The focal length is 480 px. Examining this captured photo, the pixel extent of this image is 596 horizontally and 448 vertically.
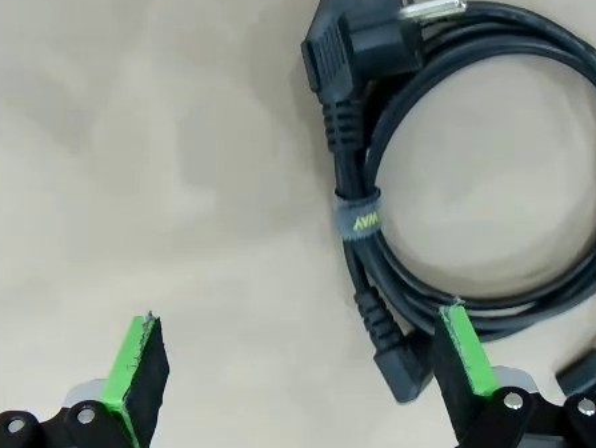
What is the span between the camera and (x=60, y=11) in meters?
0.163

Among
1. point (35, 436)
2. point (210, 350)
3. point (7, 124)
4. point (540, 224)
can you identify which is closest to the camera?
point (35, 436)

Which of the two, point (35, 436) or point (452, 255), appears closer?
point (35, 436)

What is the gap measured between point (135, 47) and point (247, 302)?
0.395ft

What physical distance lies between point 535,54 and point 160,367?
0.178 meters

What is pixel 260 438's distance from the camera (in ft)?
0.842

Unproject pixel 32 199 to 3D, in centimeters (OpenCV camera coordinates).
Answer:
(-11.9, -1.0, 19.5)

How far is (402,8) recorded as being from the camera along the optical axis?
0.138 m

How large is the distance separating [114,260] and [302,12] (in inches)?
5.27

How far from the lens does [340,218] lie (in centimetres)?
18.0

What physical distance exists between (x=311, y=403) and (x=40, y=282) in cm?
15.2

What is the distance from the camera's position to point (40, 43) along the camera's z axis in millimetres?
168

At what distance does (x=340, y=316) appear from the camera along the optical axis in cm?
22.3

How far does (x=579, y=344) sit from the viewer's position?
0.239 meters

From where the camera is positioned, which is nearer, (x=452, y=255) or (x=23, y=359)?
(x=452, y=255)

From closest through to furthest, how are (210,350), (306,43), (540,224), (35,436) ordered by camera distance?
(35,436)
(306,43)
(540,224)
(210,350)

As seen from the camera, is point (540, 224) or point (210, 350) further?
point (210, 350)

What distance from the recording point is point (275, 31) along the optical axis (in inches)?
6.73

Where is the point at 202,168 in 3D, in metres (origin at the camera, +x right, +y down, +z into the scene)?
(-0.039, -0.022, 0.192)

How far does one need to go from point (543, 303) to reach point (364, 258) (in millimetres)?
100

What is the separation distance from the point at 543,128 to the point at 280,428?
0.669ft

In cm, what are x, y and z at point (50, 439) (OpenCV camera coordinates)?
(-5.5, 4.9, 9.1)

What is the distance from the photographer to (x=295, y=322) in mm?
223
